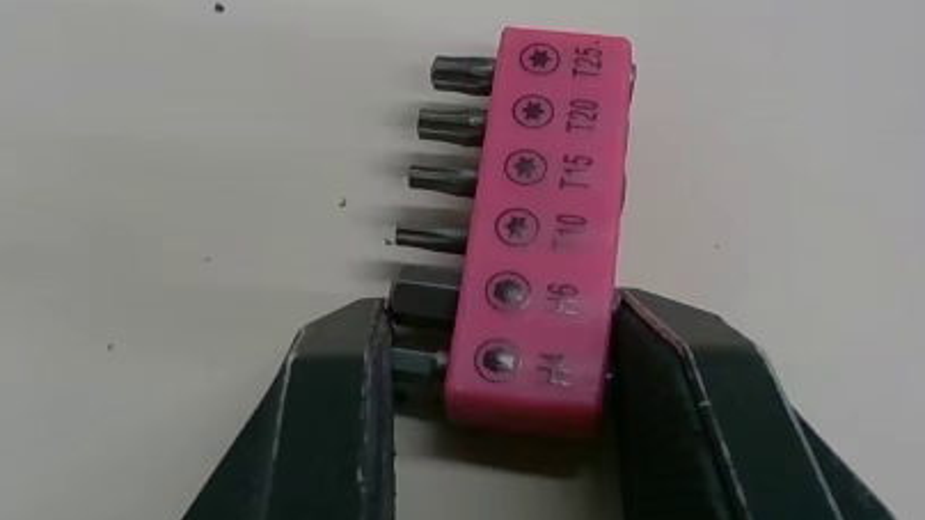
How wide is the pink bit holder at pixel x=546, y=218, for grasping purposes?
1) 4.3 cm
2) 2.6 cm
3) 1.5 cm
3
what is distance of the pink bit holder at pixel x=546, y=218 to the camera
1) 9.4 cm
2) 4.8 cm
1
